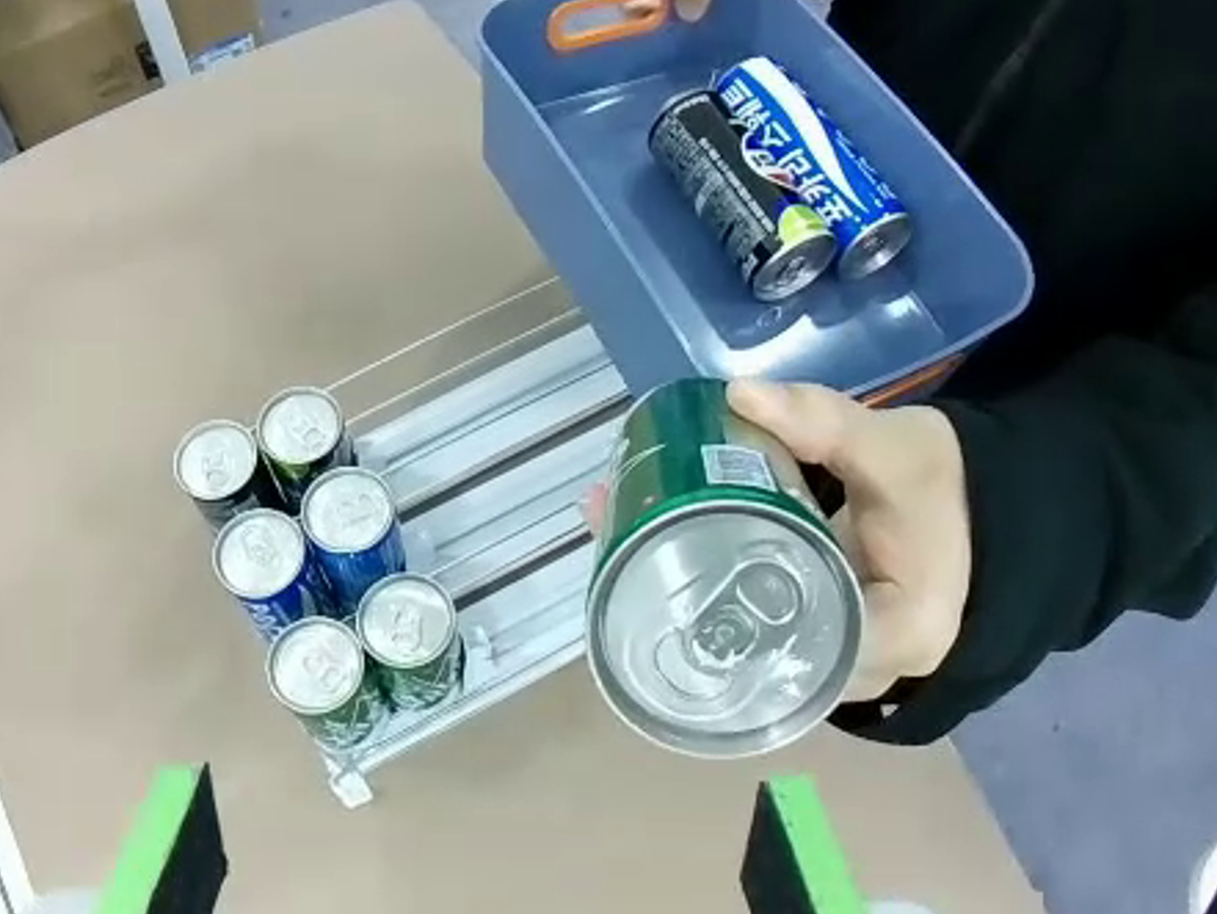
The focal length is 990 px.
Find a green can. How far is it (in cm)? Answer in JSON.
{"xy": [724, 606], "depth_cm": 23.6}
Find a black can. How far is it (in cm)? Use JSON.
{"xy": [222, 468], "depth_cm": 57.4}
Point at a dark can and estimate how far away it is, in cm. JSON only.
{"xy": [774, 233], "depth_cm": 47.1}
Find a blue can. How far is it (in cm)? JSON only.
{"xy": [790, 142], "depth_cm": 48.7}
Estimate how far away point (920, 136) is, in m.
0.457
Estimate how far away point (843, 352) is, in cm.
49.7
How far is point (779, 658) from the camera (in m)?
0.235
